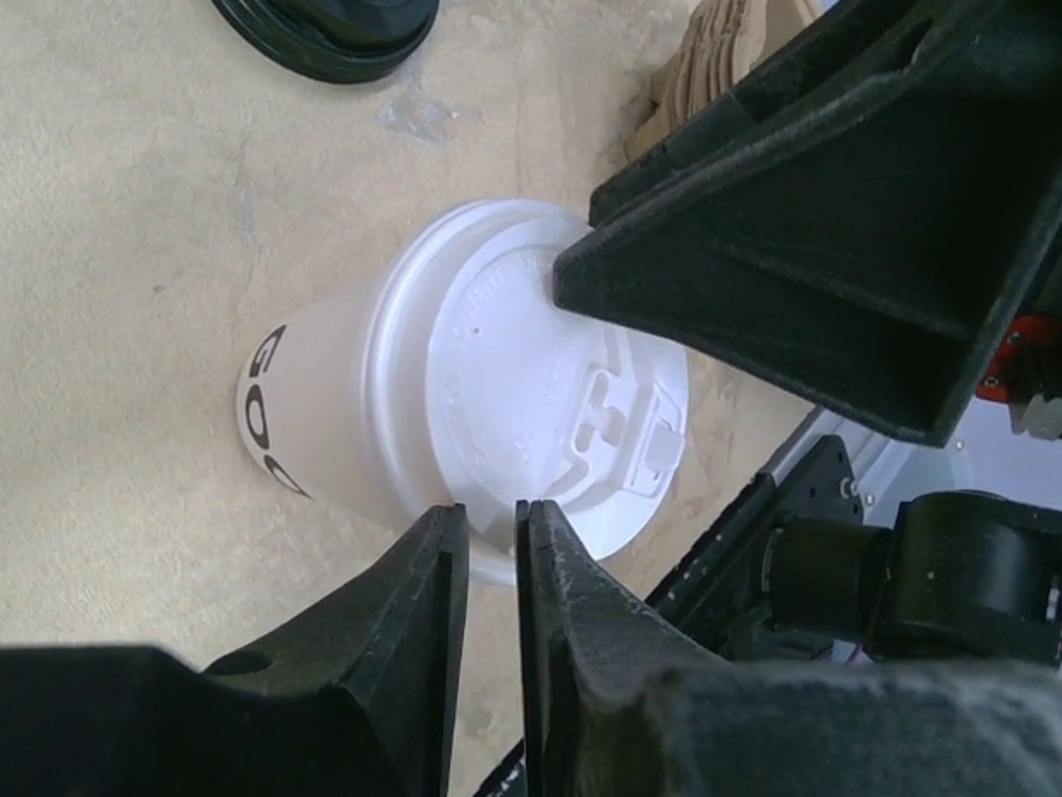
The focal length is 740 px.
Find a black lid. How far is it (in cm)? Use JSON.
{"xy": [337, 24], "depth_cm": 23.5}
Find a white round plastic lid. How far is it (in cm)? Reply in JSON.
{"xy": [555, 385], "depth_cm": 16.1}
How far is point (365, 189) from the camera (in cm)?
26.9
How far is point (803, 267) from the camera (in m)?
0.126
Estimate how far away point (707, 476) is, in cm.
40.2
